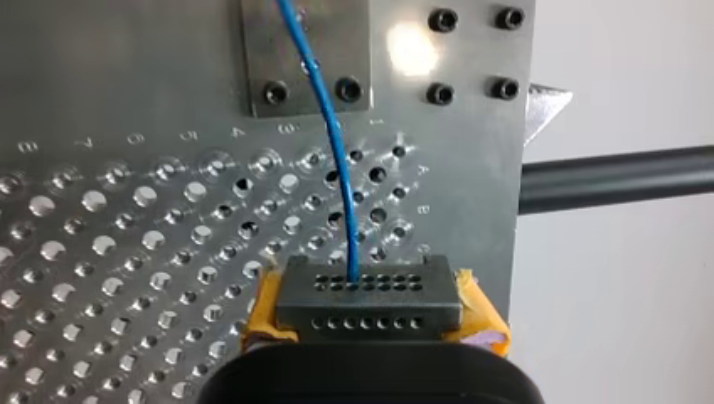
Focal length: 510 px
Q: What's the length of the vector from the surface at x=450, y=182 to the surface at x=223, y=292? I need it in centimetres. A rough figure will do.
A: 12cm.
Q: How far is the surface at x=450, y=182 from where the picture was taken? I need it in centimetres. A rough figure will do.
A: 24cm.
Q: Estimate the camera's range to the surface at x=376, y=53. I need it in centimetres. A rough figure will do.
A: 21cm.
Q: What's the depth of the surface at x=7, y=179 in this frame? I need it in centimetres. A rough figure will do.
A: 20cm.
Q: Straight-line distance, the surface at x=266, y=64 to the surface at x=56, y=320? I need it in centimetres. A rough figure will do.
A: 15cm.
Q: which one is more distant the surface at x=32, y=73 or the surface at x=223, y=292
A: The surface at x=223, y=292.
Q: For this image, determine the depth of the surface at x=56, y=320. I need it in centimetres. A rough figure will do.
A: 22cm.
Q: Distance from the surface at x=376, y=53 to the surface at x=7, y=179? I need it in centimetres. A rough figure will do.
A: 16cm.
